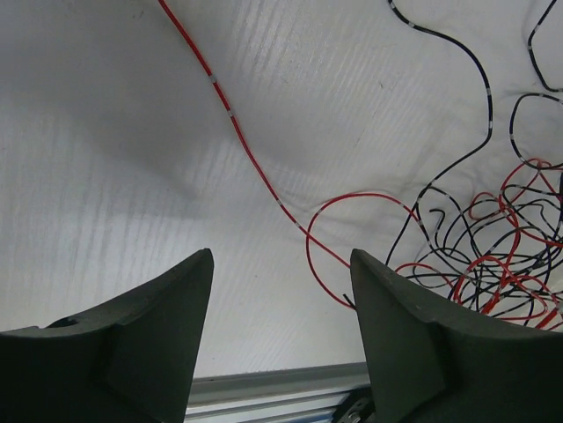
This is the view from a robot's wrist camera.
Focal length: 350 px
[request] Depth reading at the spot at pixel [42, 115]?
(A) 196 millimetres
(B) 113 millimetres
[reply] B
[request] Depth reading at the spot at pixel [369, 227]?
(A) 114 millimetres
(B) 332 millimetres
(C) 195 millimetres
(D) 565 millimetres
[reply] C
[request] Depth reading at the spot at pixel [432, 362]?
(A) 47 millimetres
(B) 23 millimetres
(C) 67 millimetres
(D) 32 millimetres
[reply] C
